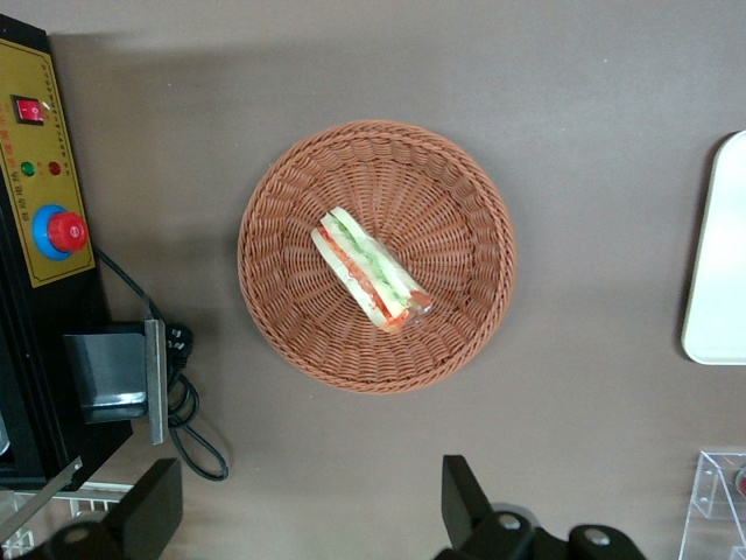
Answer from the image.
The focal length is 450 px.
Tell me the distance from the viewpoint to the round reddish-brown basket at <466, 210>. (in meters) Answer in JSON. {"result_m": 0.489}
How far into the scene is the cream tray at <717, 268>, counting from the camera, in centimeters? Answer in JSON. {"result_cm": 50.2}
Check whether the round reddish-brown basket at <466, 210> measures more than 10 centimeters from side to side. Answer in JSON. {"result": true}
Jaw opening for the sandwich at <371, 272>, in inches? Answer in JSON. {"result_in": 2.1}
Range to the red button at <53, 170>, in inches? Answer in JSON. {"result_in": 18.7}
